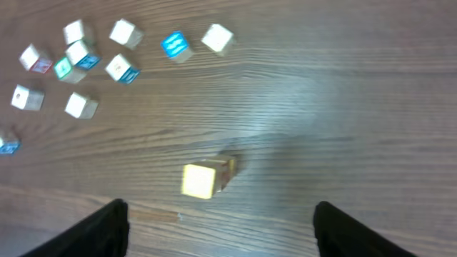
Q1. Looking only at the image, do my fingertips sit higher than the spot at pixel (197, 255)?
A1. yes

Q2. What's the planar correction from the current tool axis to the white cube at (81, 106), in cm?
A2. 23.6 centimeters left, then 5.3 centimeters down

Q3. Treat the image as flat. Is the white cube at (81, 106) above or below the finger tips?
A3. above

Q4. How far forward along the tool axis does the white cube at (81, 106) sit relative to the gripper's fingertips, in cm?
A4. approximately 27.9 centimeters

